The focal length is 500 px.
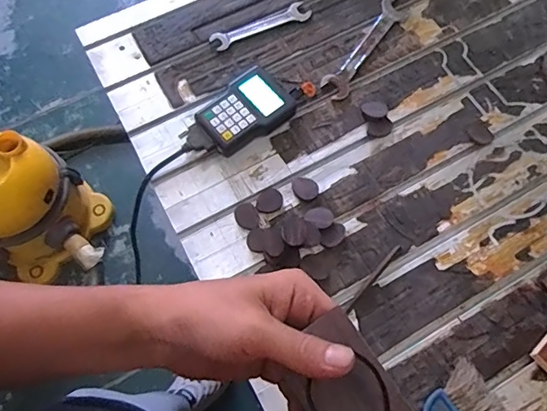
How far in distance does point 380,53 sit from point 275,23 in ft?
0.66

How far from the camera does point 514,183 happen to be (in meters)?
0.80

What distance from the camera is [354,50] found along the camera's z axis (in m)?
0.89

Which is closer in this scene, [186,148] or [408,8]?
[186,148]

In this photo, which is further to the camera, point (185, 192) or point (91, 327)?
point (185, 192)

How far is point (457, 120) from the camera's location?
0.84m

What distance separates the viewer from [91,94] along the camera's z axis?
1.73 m

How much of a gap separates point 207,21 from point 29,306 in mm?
692

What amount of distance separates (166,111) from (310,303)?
631 mm

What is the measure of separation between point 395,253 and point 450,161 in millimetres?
188

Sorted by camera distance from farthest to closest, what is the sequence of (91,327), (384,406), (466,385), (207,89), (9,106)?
(9,106), (207,89), (466,385), (91,327), (384,406)

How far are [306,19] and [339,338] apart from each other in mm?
754

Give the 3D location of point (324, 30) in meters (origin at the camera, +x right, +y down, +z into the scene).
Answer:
(0.095, -0.324, 0.903)

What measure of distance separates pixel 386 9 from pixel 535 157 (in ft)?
1.23

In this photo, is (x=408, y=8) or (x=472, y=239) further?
(x=408, y=8)

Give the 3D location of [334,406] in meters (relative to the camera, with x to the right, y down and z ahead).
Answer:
(0.033, 0.109, 0.280)

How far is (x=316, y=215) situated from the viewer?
768 millimetres

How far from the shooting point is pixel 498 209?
788 millimetres

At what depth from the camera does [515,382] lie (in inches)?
27.67

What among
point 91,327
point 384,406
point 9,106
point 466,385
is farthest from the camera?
point 9,106

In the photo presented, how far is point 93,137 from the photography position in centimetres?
164.8

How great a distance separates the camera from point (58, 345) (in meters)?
0.35

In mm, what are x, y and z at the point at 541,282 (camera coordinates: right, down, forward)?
(397, 113, 746)
